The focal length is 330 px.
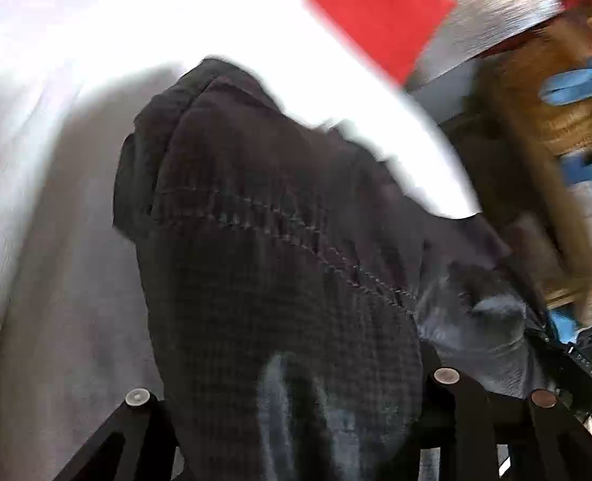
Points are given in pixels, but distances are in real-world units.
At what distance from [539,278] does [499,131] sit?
21.67 inches

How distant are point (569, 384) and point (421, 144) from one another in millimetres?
478

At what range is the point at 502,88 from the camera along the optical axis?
0.741m

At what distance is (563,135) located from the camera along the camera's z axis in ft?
1.928

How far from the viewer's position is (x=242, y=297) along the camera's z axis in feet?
0.254

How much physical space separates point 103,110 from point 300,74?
9.39 inches

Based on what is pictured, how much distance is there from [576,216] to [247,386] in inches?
30.50

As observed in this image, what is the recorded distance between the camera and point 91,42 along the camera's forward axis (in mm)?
152

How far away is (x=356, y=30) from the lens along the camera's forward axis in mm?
578

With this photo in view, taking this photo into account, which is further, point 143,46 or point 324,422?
point 143,46

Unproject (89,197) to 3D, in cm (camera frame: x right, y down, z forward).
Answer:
(-9.8, -1.9, 13.1)

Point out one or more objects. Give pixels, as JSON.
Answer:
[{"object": "white textured cover", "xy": [16, 129]}]

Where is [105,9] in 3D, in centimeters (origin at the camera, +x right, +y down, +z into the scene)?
(-14.6, -16.3, 16.5)

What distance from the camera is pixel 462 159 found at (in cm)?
106.5

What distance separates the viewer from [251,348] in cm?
7.2

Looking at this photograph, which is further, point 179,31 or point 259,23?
point 259,23

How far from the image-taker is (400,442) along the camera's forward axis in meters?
0.074

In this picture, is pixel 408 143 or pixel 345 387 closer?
pixel 345 387
